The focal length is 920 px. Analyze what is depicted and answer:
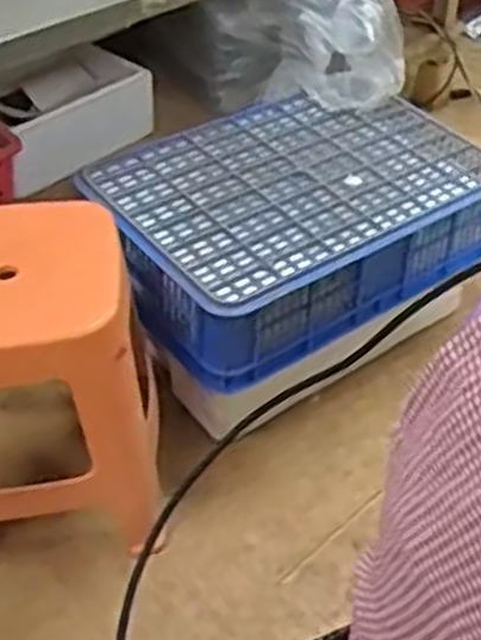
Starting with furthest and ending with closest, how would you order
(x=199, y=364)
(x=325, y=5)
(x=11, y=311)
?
(x=325, y=5) > (x=199, y=364) > (x=11, y=311)

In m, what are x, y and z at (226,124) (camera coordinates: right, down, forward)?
(-0.021, -0.298, 1.389)

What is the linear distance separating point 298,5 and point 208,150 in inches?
13.11

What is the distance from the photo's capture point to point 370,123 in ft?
4.812

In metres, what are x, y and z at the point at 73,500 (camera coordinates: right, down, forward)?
(-0.195, 0.209, 1.123)

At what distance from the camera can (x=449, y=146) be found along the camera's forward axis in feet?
4.758

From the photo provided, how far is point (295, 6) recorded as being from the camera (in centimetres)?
146.9

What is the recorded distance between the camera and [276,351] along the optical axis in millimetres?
1262

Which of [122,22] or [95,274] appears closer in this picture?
[95,274]

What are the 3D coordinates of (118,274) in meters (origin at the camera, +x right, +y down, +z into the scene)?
(-0.131, -0.050, 1.004)

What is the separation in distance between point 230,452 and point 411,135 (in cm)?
57.8

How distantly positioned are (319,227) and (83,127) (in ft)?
1.367

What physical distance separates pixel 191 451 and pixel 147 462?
0.794 ft

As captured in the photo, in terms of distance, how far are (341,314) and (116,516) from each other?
1.342ft

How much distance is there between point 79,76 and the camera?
4.868ft

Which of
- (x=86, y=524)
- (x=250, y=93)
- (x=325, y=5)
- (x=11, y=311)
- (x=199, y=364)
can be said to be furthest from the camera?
(x=250, y=93)

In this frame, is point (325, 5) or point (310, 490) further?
point (325, 5)

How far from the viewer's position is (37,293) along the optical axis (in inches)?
39.77

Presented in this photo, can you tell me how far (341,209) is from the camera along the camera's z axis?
130.3 cm

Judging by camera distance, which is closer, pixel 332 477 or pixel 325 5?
pixel 332 477

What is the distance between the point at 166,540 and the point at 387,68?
0.886 metres

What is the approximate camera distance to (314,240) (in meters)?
1.257

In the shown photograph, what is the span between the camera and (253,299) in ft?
3.857
